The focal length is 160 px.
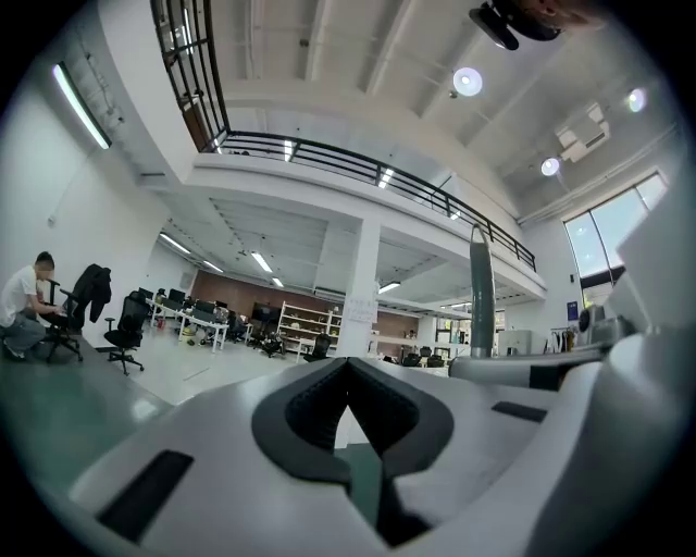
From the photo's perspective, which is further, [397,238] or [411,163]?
[411,163]

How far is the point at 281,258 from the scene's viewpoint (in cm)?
392.7

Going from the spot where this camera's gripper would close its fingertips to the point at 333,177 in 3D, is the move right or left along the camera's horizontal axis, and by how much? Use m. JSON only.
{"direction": "left", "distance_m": 0.162}

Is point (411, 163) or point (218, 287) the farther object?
point (218, 287)

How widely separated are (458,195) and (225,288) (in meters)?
7.50

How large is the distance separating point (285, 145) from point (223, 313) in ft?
14.79

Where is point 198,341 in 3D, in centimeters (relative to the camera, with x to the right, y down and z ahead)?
(-446.5, 184.0, 376.6)

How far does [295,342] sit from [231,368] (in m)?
2.60

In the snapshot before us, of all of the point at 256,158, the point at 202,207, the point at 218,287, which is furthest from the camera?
the point at 218,287

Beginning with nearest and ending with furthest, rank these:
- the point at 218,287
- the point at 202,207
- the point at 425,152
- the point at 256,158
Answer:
the point at 256,158 → the point at 202,207 → the point at 425,152 → the point at 218,287

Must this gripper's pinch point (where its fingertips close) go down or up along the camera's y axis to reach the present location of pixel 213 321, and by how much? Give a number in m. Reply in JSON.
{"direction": "down", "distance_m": 1.063}

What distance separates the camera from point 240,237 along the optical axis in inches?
121.47

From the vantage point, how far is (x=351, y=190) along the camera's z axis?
5.820 ft

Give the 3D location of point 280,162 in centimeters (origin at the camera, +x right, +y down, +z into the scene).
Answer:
(-77.9, -138.1, 160.1)

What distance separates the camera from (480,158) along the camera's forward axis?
9.884 ft

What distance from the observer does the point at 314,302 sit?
5.59m

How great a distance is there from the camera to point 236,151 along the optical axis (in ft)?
6.05

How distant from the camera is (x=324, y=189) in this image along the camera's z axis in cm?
176.9

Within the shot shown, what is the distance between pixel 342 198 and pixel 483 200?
3554 mm

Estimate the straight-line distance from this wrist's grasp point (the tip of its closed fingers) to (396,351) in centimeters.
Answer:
605.5

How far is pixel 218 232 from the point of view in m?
2.82

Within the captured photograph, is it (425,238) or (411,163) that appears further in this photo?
(411,163)

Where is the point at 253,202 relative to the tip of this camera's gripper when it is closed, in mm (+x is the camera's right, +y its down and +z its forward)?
(-1150, -1009, 1645)

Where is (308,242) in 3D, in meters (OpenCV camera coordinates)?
(-0.731, -0.730, 3.039)

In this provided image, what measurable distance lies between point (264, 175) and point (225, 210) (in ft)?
4.05

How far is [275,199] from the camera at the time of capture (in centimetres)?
167.8

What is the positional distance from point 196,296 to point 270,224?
508.5 centimetres
